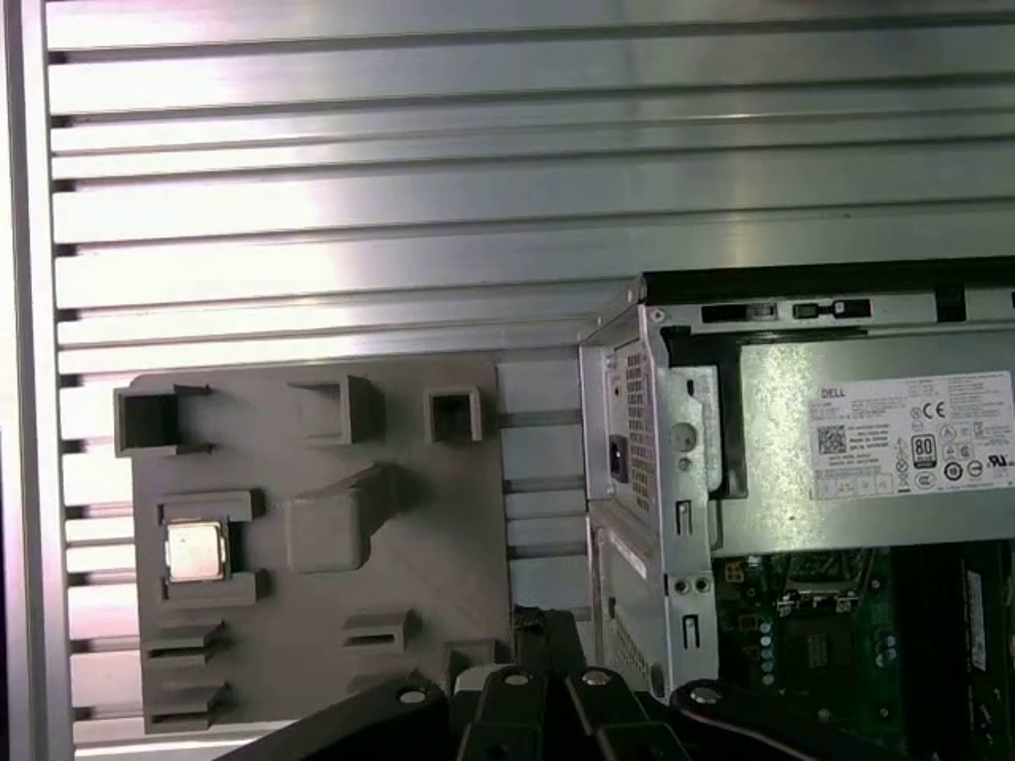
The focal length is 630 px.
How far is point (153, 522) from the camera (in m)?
0.368
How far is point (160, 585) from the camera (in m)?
0.357
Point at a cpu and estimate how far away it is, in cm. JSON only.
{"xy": [195, 550], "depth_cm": 35.6}
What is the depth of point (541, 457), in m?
0.382
